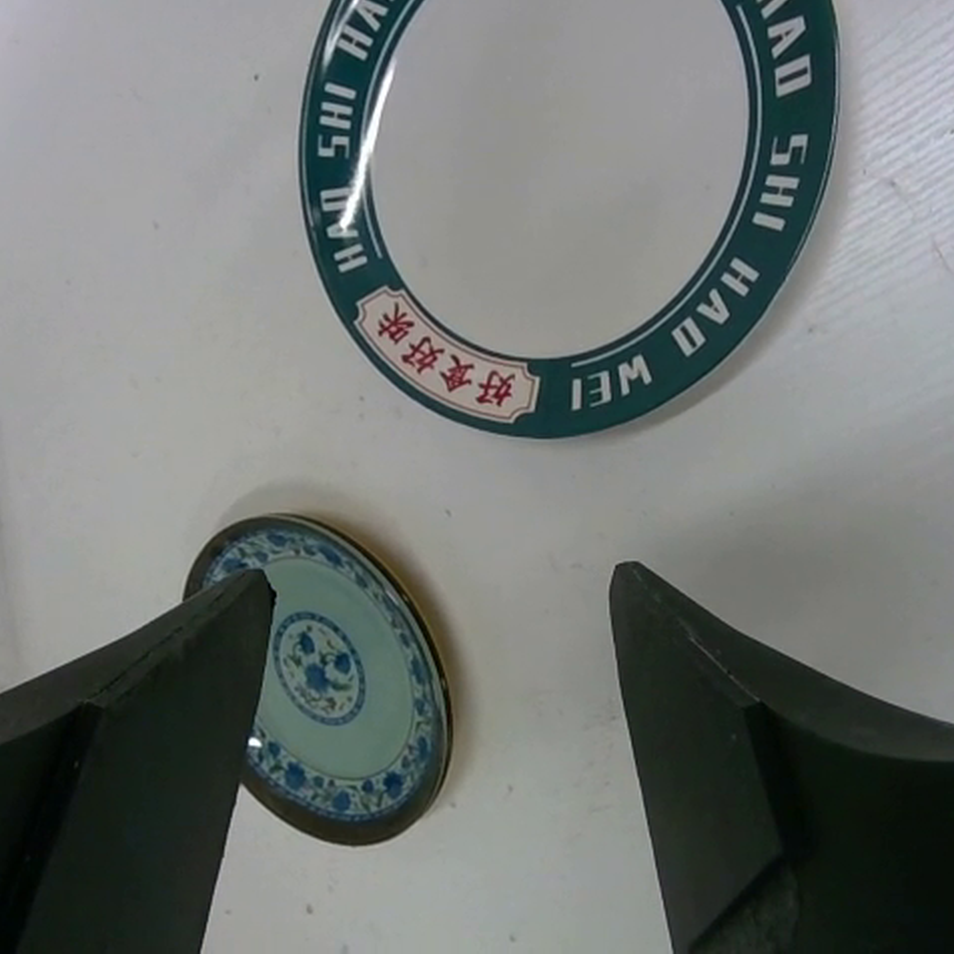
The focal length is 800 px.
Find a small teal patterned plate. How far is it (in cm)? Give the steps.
Position in the image: (349, 744)
Opposite edges: (279, 516), (378, 840)
Apparent span = sqrt((378 - 279)**2 + (840 - 516)**2) = 339 px
Actual span ~ 14.5 cm
Depth = focal length * actual span / apparent span = 800 * 14.5 / 339 = 34.2 cm
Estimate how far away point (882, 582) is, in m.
0.234
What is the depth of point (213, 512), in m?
0.378
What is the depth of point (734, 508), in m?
0.252
